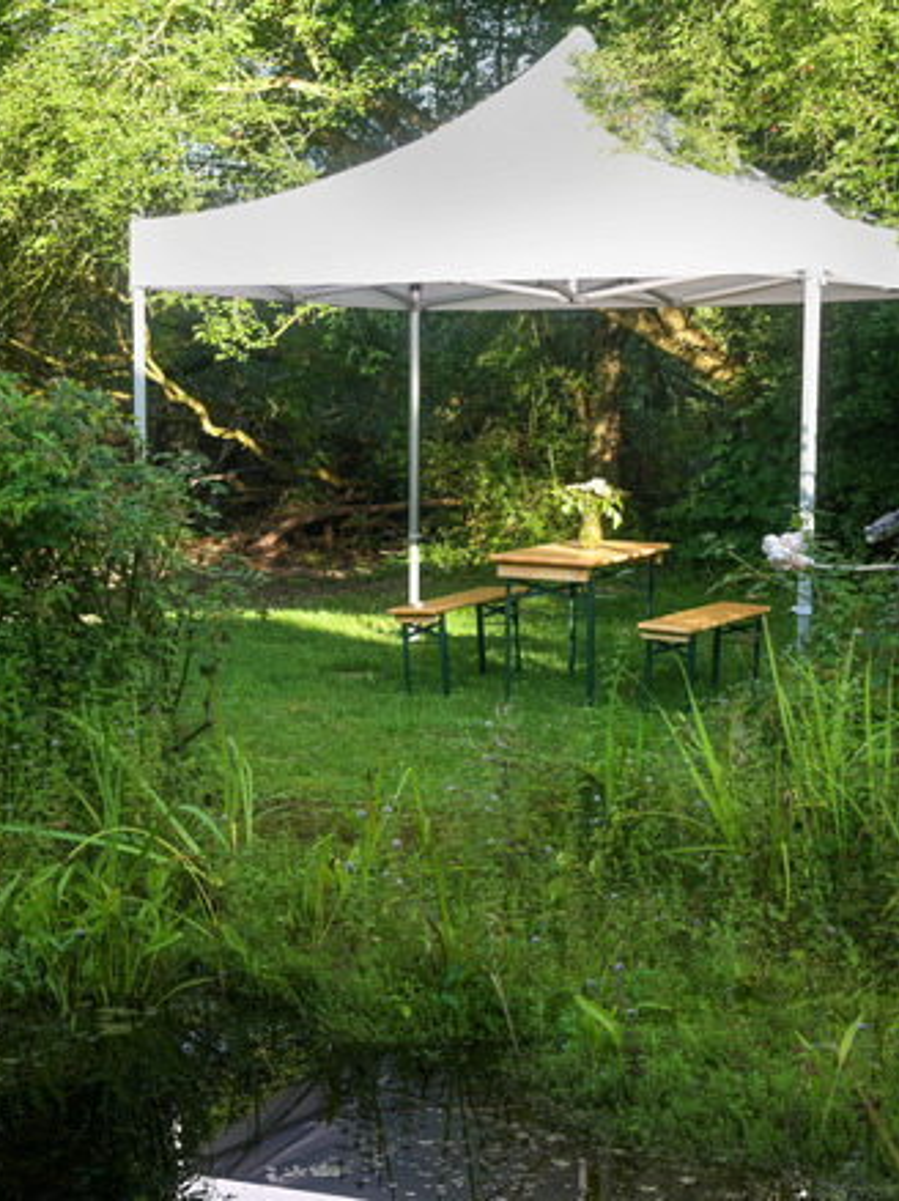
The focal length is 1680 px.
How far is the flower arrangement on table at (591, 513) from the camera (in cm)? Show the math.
Edges: (592, 478), (592, 544)
True size: about 28.6 cm
Size in pixels = 544 - 478 = 66 px
Depth = focal length * true size / size in pixels = 1680 * 28.6 / 66 = 728.0 cm
